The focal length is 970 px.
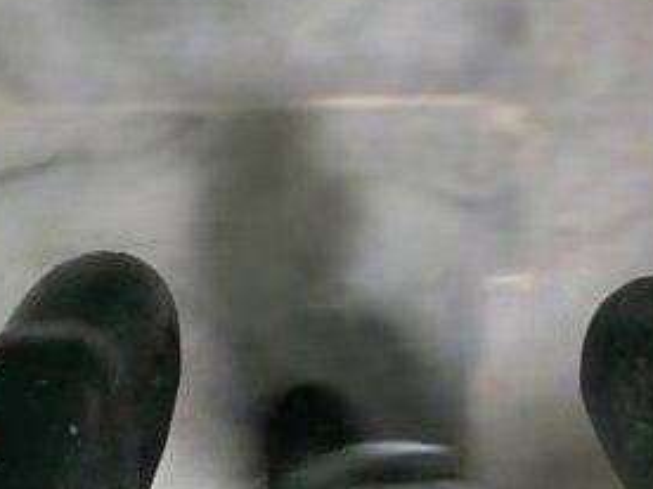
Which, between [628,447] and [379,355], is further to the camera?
[379,355]

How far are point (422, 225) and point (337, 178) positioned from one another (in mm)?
66

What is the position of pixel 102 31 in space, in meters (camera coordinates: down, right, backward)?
(-0.144, -0.152, -0.653)

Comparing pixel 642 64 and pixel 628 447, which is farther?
pixel 642 64

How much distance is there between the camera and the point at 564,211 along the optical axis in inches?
26.25

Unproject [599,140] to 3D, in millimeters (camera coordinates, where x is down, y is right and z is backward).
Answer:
(-72, 190, -673)

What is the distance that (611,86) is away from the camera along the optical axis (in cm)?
67.8

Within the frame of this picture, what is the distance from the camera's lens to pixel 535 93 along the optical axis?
67.3 cm

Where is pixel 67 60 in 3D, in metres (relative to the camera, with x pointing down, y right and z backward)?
(-0.124, -0.175, -0.649)

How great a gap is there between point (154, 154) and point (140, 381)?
577mm

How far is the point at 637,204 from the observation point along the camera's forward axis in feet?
2.21

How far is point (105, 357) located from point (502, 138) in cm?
61.5

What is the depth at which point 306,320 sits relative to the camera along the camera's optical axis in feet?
2.12

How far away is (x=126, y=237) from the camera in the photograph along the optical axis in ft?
2.11

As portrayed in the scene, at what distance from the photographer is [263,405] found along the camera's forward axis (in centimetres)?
63.8

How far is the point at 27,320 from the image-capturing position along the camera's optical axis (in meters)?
0.08

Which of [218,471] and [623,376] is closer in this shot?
[623,376]

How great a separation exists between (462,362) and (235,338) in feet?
0.50

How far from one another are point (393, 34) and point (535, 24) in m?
0.10

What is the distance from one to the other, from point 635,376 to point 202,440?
0.56m

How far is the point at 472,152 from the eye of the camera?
665 millimetres
